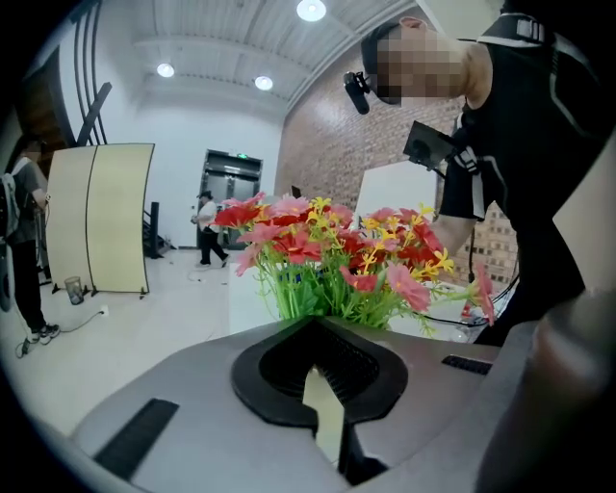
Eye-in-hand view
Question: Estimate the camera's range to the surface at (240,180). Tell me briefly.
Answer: About 440 centimetres from the camera.

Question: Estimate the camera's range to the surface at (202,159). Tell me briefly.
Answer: About 347 centimetres from the camera.

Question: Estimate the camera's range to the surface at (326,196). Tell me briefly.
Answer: About 244 centimetres from the camera.

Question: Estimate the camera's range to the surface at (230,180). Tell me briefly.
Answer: About 422 centimetres from the camera.

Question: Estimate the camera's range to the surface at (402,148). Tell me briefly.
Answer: About 130 centimetres from the camera.

